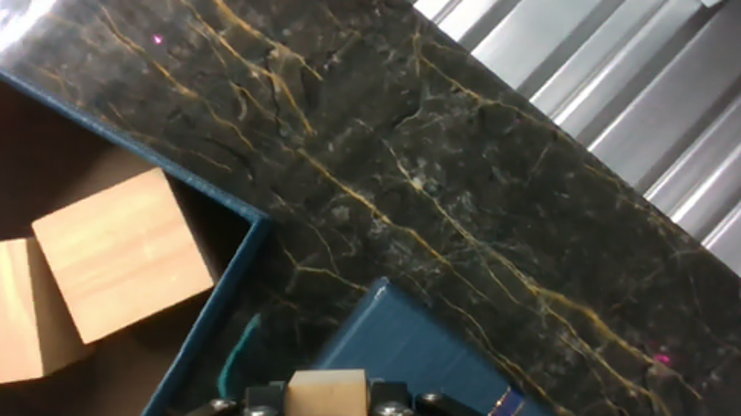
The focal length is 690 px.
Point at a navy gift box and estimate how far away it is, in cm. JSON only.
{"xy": [6, 157], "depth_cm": 35.4}
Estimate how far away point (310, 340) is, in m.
0.354
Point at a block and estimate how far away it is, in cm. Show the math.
Location: (125, 261)
Opposite edges: (58, 283), (186, 226)
Span in the image = √((186 - 58)² + (283 - 226)²) = 140 px
Physical span ≈ 5.9 cm
Depth = focal length × physical span / span in the image = 690 × 5.9 / 140 = 29.1 cm
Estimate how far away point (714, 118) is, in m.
0.363
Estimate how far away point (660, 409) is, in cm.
35.4
